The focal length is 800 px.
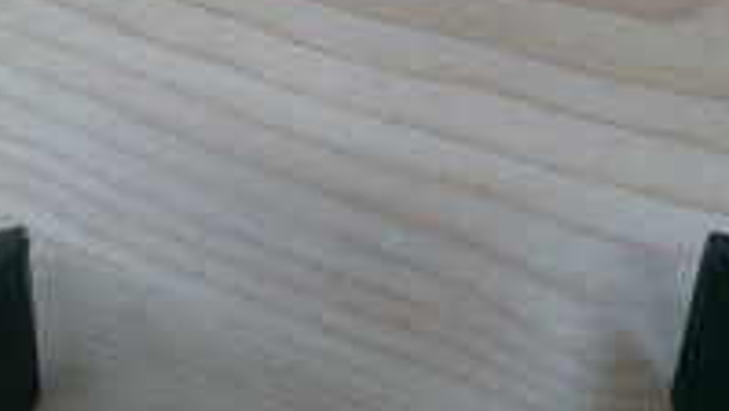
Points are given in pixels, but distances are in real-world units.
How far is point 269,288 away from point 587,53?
65 mm

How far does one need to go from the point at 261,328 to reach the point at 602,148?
0.058m

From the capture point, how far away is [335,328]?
10.6 cm

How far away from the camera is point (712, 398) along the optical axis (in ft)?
0.286

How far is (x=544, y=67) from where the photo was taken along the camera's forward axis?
0.131m

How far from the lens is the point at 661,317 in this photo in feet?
0.364

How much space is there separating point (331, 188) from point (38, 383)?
4.8 cm

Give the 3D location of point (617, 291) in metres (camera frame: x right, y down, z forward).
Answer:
(0.034, 0.012, 0.112)

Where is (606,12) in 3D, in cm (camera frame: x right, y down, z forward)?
(3.9, -3.2, 13.8)

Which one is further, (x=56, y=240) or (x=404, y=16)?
(x=404, y=16)

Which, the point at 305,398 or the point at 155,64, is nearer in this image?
the point at 305,398

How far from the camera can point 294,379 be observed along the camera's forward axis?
0.102 meters

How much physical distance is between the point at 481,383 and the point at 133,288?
0.048 meters

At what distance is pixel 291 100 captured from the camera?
0.407 ft

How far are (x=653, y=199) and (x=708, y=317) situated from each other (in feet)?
0.115

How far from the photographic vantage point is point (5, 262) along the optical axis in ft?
0.258

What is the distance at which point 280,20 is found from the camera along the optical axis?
0.433 feet

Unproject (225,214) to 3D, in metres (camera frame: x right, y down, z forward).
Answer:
(-0.020, 0.001, 0.113)

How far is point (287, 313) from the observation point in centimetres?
10.6

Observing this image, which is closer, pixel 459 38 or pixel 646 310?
pixel 646 310

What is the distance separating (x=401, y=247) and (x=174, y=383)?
36 millimetres
